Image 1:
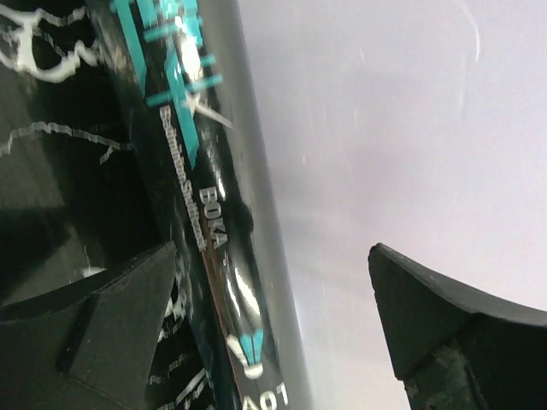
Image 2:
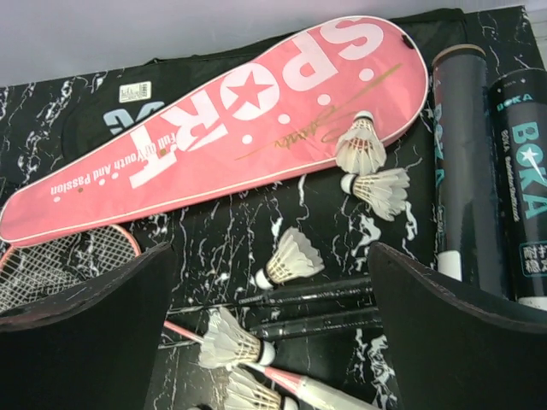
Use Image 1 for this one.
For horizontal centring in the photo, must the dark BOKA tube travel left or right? Right
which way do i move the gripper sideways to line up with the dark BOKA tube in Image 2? Right
